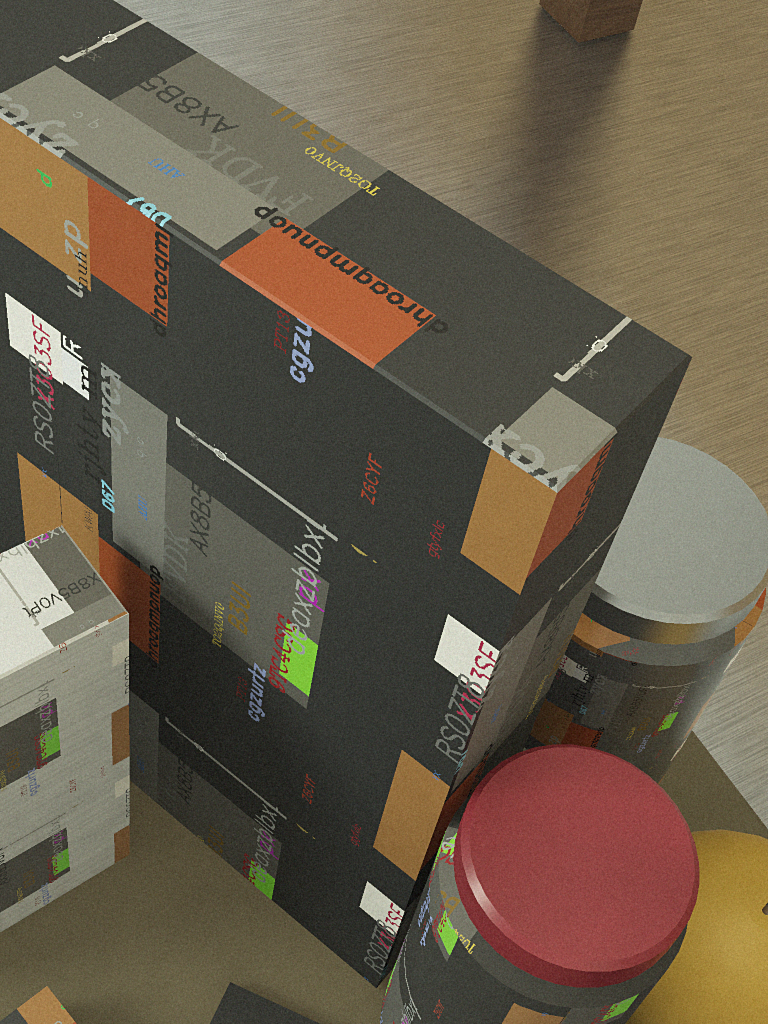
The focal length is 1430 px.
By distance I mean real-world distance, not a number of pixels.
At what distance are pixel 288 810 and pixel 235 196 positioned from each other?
21.1 cm

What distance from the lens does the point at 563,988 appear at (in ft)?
1.213

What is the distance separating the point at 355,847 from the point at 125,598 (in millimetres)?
104

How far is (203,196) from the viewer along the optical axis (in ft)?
1.057

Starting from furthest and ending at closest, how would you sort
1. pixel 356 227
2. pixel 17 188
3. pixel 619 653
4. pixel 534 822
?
pixel 619 653
pixel 534 822
pixel 17 188
pixel 356 227

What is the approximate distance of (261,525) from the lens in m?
0.362

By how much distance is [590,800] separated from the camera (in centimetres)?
38.6

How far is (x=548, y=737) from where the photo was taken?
0.476 metres

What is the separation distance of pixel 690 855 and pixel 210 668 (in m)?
0.149

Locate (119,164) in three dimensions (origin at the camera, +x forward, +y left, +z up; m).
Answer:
(0.325, 0.060, 0.079)

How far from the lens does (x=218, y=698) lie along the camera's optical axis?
0.438m

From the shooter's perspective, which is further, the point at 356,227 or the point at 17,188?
the point at 17,188

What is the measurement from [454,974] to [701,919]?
0.097 meters

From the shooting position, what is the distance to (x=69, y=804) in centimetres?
45.2

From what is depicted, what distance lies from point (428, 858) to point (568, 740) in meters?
0.076

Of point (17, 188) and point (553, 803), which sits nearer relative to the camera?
point (17, 188)

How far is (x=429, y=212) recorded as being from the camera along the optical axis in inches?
12.98

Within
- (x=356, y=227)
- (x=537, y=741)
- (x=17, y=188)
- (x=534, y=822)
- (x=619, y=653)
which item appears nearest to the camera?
(x=356, y=227)

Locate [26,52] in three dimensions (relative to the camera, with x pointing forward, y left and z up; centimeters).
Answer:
(34.6, 8.7, 11.1)

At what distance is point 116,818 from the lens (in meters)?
0.482

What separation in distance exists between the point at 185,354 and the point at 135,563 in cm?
10.1

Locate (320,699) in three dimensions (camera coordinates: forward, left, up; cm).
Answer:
(39.6, 1.8, -5.2)

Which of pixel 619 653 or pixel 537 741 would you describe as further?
pixel 537 741
